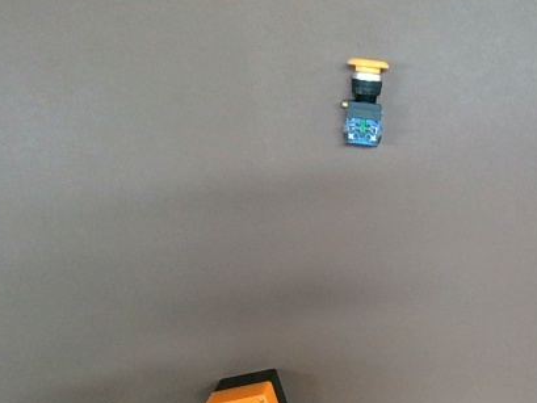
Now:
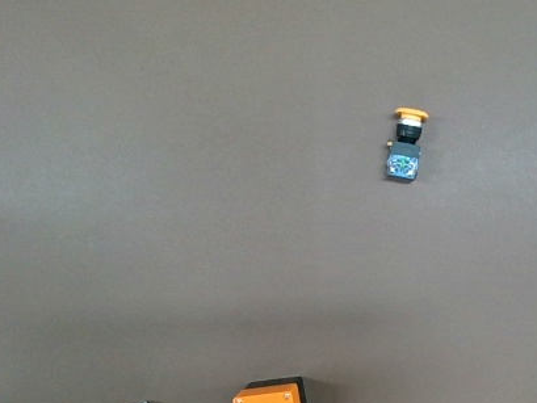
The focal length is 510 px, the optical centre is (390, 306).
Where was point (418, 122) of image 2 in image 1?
[376, 75]
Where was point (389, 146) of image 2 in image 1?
[344, 107]
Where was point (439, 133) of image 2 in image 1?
[403, 83]
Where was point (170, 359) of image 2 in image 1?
[130, 363]
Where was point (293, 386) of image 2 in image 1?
[267, 386]
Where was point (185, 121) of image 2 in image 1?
[94, 91]
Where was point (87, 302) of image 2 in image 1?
[24, 311]
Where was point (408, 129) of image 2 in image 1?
[366, 85]
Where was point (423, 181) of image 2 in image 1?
[389, 144]
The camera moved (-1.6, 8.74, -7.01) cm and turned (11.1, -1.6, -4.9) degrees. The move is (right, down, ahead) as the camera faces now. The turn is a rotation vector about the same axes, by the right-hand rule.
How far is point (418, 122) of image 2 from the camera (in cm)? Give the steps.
Same point in image 1: (376, 75)
Lens distortion: small
Without the rotation = (376, 75) rotated by (-11.1, 1.6, 4.9) degrees = (405, 186)
Shift in y = 186 - 122 = 64 px
Pixels from centre = 186 - 306 = -120 px
Depth = (focal length * move down - pixels from centre * move ahead) / shift = (510 * 8.74 - (-120) * (-7.01)) / 64 = (4457.4 - 841.2) / 64 = 3616.2 / 64 = 56.5 cm
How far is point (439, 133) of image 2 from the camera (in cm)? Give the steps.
Same point in image 1: (403, 83)
Lens distortion: small
Without the rotation = (403, 83) rotated by (-11.1, 1.6, 4.9) degrees = (430, 195)
Shift in y = 195 - 133 = 62 px
Pixels from centre = 195 - 306 = -111 px
Depth = (focal length * move down - pixels from centre * move ahead) / shift = (510 * 8.74 - (-111) * (-7.01)) / 62 = (4457.4 - 778.11) / 62 = 3679.29 / 62 = 59.3 cm
